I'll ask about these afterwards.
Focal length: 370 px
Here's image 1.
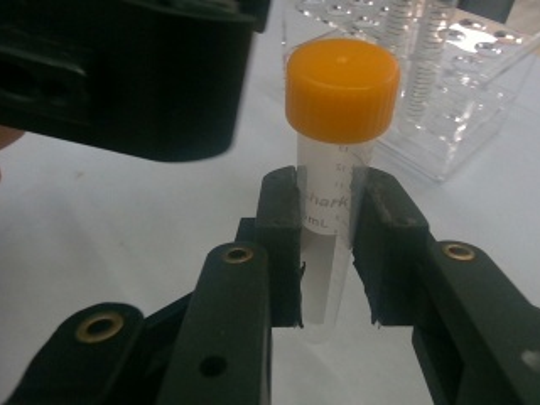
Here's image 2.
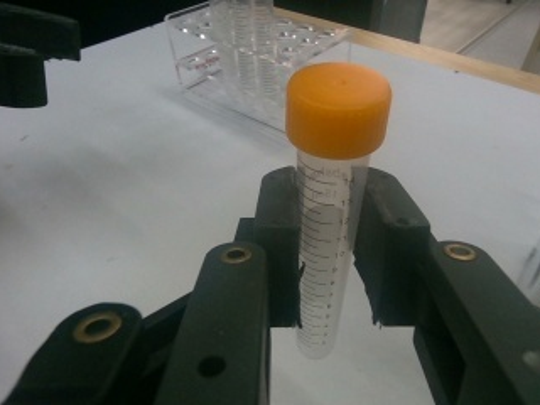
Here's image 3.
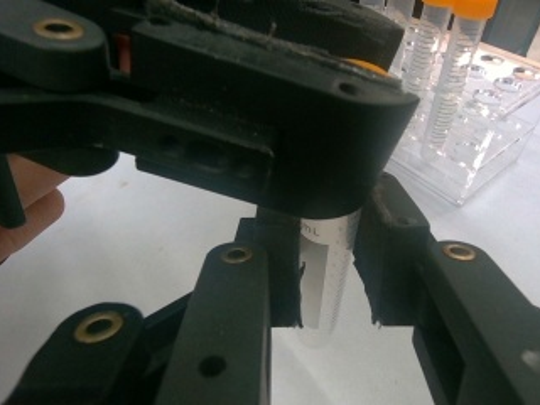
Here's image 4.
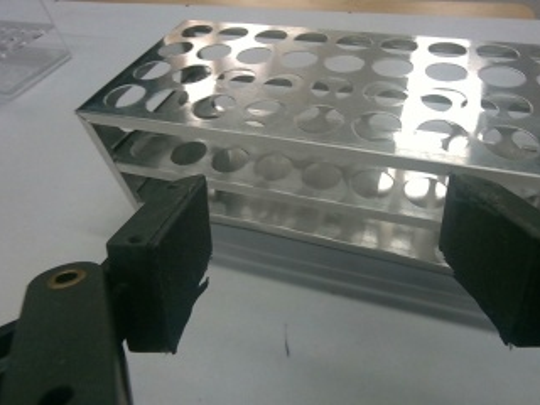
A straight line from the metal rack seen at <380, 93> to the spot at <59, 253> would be 7 inches long.
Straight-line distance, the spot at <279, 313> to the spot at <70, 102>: 11 inches.
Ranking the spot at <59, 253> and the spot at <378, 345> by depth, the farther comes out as the spot at <59, 253>.
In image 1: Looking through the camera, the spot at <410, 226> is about 3 inches away.
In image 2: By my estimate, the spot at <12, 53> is 6 inches from the camera.
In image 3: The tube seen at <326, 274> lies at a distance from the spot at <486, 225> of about 7 inches.
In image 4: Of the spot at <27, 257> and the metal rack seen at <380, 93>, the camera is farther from the spot at <27, 257>.
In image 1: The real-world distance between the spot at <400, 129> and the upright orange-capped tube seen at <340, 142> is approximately 8 inches.
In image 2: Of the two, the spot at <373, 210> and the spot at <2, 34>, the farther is the spot at <2, 34>.
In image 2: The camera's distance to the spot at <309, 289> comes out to 4 inches.
